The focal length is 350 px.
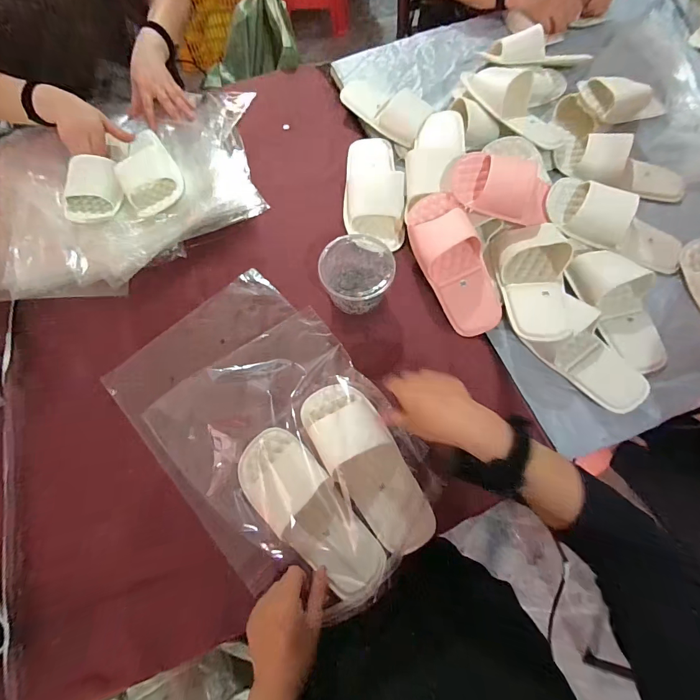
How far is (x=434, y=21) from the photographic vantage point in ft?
3.222

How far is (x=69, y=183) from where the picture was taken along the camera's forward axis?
24.50 inches

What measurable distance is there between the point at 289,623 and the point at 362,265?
0.450m

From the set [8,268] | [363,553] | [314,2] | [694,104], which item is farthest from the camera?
[314,2]

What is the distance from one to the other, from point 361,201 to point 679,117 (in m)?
0.623

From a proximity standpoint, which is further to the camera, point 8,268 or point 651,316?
point 8,268

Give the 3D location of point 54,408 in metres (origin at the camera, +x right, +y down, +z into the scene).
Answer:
(-0.440, 0.087, 0.522)

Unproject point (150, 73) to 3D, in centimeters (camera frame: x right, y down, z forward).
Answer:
(-38.2, -52.9, 66.9)

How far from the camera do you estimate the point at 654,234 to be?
0.584m

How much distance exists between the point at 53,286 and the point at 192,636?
565mm

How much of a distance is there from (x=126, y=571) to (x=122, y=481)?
0.112 m

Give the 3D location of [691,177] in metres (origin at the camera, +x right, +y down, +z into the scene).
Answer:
(0.600, -0.303, 0.616)

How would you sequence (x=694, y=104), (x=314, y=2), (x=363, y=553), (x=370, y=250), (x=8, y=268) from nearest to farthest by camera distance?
(x=363, y=553)
(x=370, y=250)
(x=8, y=268)
(x=694, y=104)
(x=314, y=2)

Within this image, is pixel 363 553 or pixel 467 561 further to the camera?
pixel 467 561

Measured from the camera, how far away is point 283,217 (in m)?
0.647

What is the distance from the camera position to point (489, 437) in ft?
1.105

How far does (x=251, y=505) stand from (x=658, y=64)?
1089 millimetres

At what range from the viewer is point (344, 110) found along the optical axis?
0.742 m

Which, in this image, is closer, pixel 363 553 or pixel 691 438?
pixel 363 553

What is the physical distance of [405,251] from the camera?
0.612 metres

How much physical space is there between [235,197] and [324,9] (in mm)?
1658

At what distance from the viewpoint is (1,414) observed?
50.1 centimetres
